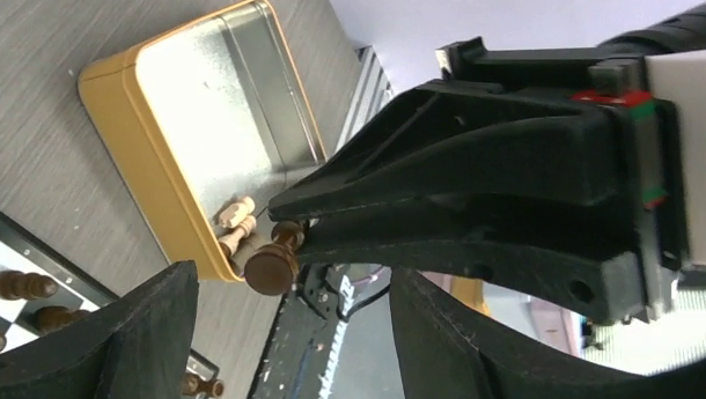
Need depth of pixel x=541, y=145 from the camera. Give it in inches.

5.3 in

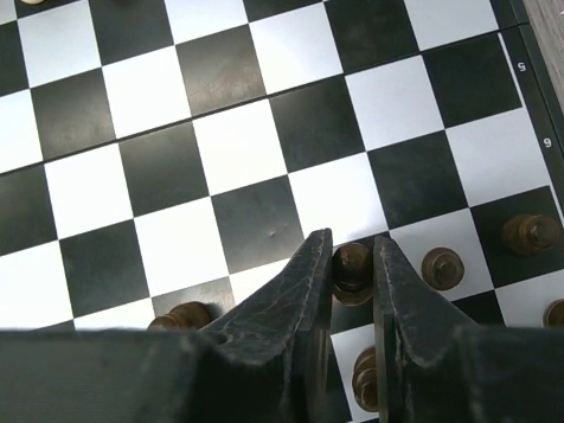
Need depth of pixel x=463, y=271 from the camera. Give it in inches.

7.1 in

